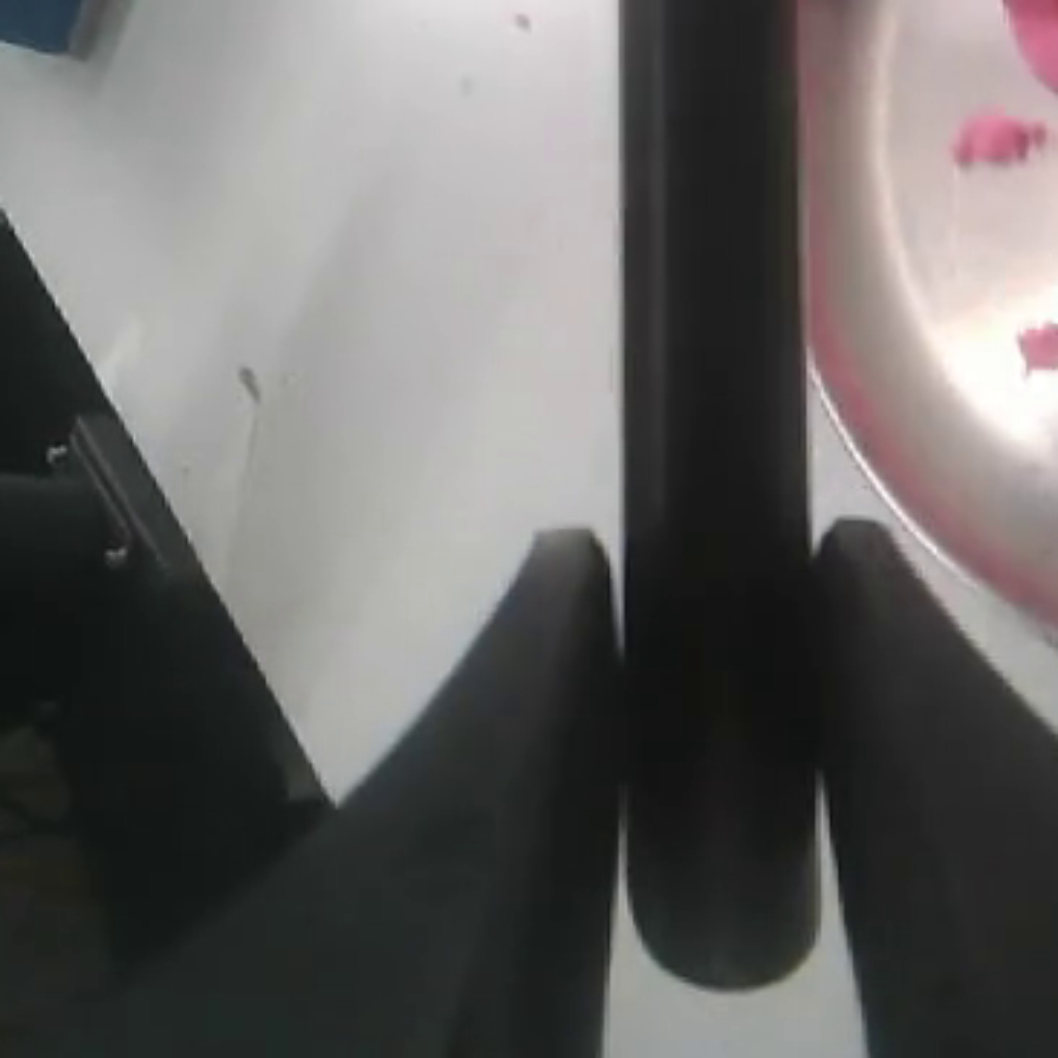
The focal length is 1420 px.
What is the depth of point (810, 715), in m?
0.11
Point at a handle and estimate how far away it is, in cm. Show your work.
Pixel: (718, 521)
Endpoints: (627, 345), (803, 341)
Size in the image = √((803 − 627)² + (345 − 341)²) = 176 px
True size ≈ 1.4 cm
Depth = focal length × true size / size in the image = 1420 × 1.4 / 176 = 11.3 cm
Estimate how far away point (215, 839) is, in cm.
52.5
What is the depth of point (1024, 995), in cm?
6.2
